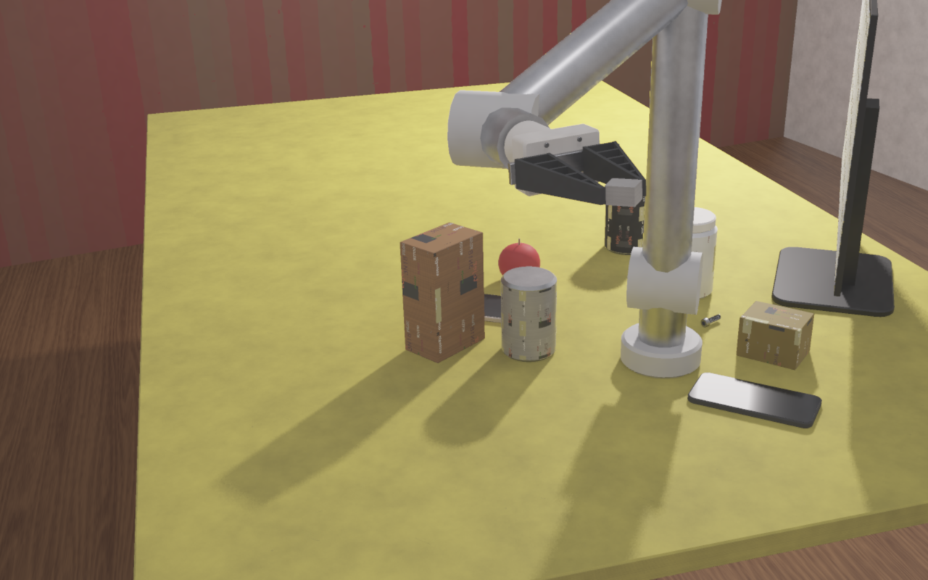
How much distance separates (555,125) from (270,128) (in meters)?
0.670

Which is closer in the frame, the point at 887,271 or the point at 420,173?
the point at 887,271

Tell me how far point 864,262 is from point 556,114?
0.764m

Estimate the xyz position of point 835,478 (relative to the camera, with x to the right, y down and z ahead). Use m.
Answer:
(0.403, 0.205, 1.144)

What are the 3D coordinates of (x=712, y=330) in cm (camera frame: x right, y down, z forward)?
(34.7, 5.7, 147.3)

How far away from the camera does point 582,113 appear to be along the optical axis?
2543 mm

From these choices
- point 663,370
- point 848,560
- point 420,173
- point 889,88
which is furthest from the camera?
point 889,88

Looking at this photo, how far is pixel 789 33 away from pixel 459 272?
4.390 metres

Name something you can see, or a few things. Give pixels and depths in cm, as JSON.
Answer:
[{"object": "can", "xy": [528, 314], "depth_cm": 137.0}, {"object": "bolt", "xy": [710, 320], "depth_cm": 148.4}]

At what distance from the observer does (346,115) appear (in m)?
2.578

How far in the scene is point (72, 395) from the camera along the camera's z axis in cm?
319.4

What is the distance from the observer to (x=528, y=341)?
1386 mm

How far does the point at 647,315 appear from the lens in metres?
1.349

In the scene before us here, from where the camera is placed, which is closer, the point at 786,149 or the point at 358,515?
the point at 358,515

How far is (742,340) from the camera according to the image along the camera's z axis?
139.2 centimetres

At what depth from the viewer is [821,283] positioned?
5.199ft

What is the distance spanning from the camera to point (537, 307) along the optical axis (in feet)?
4.484

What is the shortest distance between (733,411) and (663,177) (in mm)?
293
